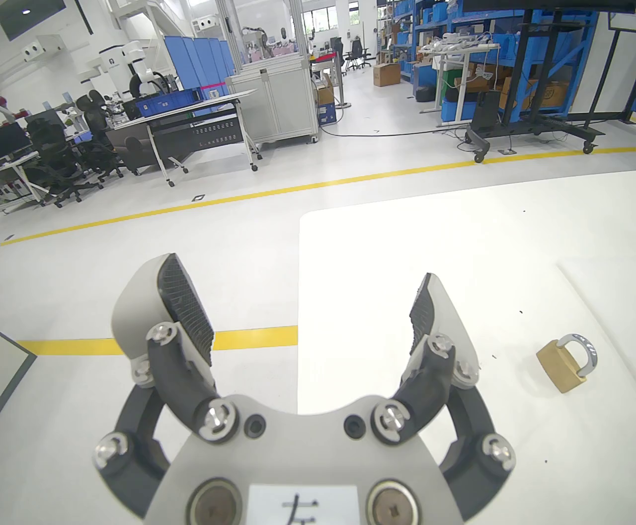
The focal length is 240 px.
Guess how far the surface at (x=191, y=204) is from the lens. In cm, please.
Close to 244.8 cm.
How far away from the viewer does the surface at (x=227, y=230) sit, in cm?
Looks like 197.0 cm.
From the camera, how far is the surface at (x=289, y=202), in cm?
About 209.4 cm from the camera.
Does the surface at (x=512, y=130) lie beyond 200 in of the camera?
no
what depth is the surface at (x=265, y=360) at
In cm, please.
Its depth is about 112.1 cm.
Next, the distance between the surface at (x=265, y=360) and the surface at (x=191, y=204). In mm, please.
approx 1991 mm
